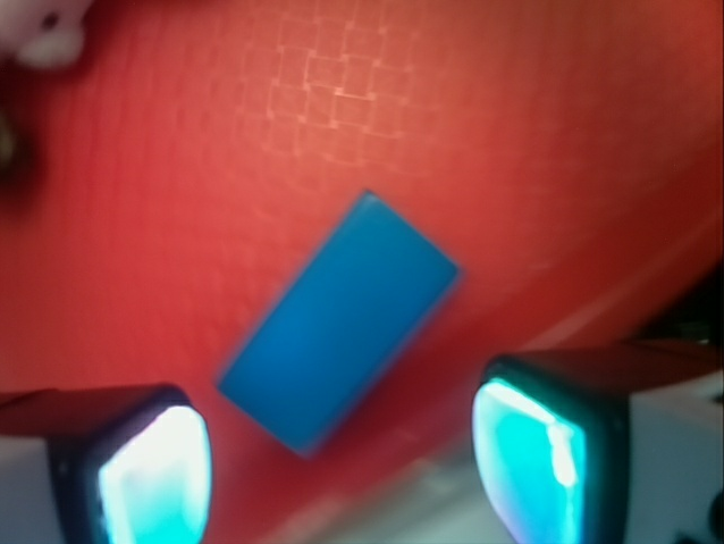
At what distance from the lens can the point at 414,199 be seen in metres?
0.096

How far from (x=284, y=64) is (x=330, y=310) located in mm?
64

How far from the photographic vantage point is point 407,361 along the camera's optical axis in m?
0.102

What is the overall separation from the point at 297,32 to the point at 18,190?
0.312 feet

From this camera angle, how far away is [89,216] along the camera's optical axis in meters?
0.101

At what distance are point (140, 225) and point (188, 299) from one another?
2.5cm

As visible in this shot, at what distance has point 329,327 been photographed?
9.7cm

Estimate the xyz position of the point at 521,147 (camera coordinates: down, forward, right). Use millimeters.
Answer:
(-31, 94, 40)

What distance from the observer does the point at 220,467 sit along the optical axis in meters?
0.109

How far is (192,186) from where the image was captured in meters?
0.098

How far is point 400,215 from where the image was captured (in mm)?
96

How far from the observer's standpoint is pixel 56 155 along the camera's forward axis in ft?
0.325

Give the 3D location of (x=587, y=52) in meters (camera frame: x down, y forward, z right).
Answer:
(-0.054, 0.090, 0.056)

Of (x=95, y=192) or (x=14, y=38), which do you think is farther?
(x=95, y=192)

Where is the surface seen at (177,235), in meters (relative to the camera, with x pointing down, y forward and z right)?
(-0.010, 0.100, -0.051)

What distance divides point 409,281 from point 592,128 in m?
0.060

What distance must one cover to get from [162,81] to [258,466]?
0.368ft

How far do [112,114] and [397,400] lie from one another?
0.111 meters

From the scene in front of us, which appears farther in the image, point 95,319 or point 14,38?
point 95,319

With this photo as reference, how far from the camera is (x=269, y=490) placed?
0.335 feet
